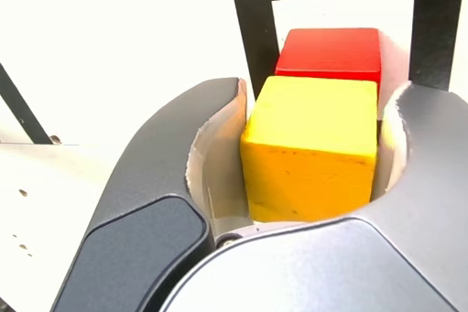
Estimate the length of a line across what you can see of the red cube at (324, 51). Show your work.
Actual size ≈ 4.1 cm
Opposite edges: (283, 47), (380, 58)
Size in pixels = √((380 − 283)² + (58 − 47)²) = 98 px
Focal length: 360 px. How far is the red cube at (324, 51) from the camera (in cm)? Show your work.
Depth = focal length × actual size / size in pixels = 360 × 4.1 / 98 = 15.1 cm
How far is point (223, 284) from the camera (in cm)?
5.5
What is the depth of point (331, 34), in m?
0.162
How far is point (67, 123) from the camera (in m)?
0.257
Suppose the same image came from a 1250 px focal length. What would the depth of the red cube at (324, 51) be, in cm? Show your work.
Depth = focal length × actual size / size in pixels = 1250 × 4.1 / 98 = 52.3 cm
